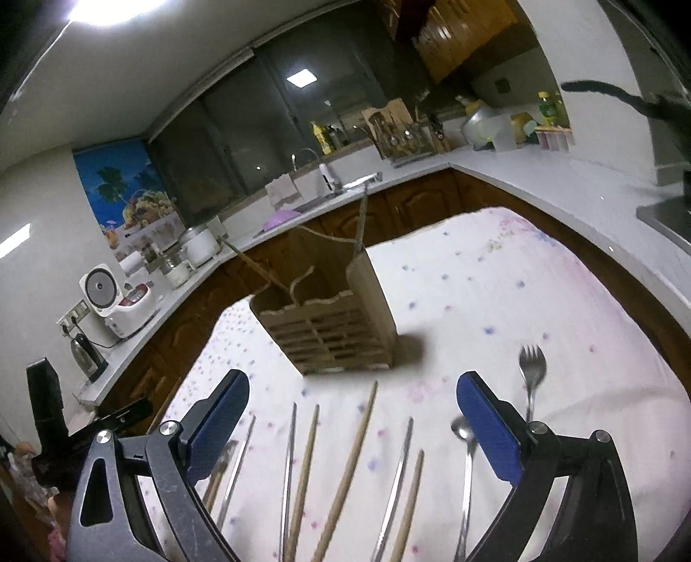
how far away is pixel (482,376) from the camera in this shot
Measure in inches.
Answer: The camera is 9.7in from pixel (482,376).
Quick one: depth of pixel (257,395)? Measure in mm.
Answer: It's roughly 376mm from the lens.
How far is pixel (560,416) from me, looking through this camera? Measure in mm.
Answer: I'd estimate 162mm.
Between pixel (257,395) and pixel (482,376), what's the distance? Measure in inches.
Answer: Roughly 12.5in.
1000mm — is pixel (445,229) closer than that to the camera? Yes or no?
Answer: Yes.
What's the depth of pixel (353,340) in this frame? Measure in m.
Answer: 0.307m or so.
